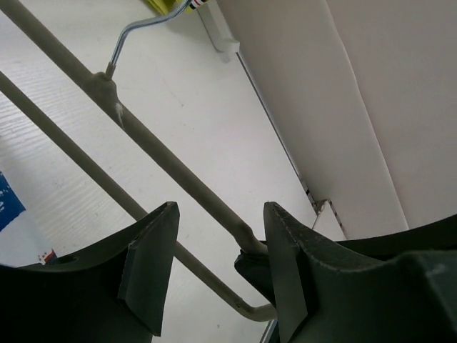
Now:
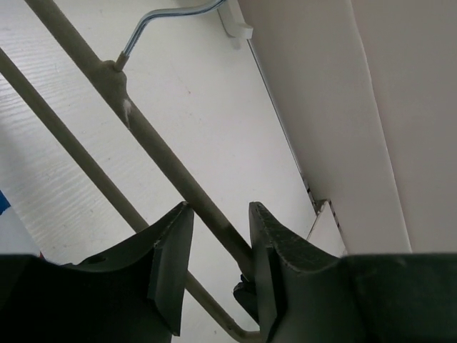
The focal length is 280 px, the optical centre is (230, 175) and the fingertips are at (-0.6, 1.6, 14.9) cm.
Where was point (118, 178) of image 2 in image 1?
[120, 183]
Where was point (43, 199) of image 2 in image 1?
[54, 205]
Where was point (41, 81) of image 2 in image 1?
[48, 104]
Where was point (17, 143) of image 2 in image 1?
[28, 158]
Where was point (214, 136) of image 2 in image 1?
[209, 143]
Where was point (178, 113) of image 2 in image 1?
[172, 124]
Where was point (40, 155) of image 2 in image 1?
[49, 167]
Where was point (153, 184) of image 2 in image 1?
[152, 189]
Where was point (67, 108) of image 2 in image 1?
[71, 126]
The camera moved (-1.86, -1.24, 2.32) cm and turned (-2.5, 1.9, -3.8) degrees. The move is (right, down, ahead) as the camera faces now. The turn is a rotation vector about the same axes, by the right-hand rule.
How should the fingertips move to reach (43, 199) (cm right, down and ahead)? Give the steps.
In image 1: (54, 205)
Lens distortion: small
Without the rotation = (54, 205) rotated by (2.5, -1.9, 3.8) degrees = (40, 181)
Disparity in y = 181 - 199 = -18 px
Pixels from centre = 181 - 175 = 6 px
Depth = (focal length * move down - pixels from centre * move ahead) / disparity = (280 * (-1.24) - 6 * 2.32) / (-18) = (-347.2 - 13.92) / (-18) = -361.12 / (-18) = 20.1 cm
Right of the camera: about -13.6 cm
Down from the camera: about 1.8 cm
From the fingertips = (right, down, depth) - fingertips = (-13.6, 1.8, 20.1) - (-0.6, 1.6, 14.9) = (-13.0, 0.2, 5.2) cm
Between the fingers? no
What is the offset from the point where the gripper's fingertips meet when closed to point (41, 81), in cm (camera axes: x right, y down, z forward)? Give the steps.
In image 1: (48, 104)
Lens distortion: small
Without the rotation = (48, 104) rotated by (2.5, -1.9, 3.8) degrees = (38, 76)
Disparity in y = 76 - 81 = -5 px, too small to triangulate
Depth by eye: about 20.4 cm
Right of the camera: about -14.0 cm
Down from the camera: about -6.9 cm
From the fingertips = (right, down, depth) - fingertips = (-14.0, -6.9, 20.4) - (-0.6, 1.6, 14.9) = (-13.4, -8.5, 5.5) cm
Between the fingers? no
